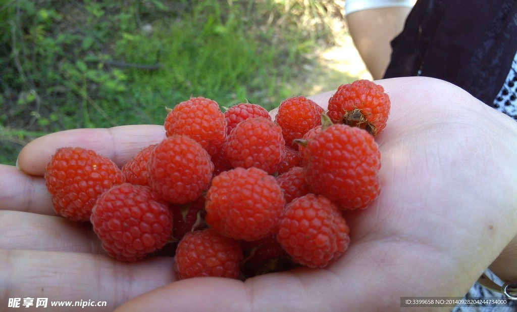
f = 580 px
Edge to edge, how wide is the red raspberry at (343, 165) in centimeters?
~1.9 centimeters.
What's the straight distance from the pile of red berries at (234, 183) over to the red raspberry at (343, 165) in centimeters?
~2.7 centimeters.
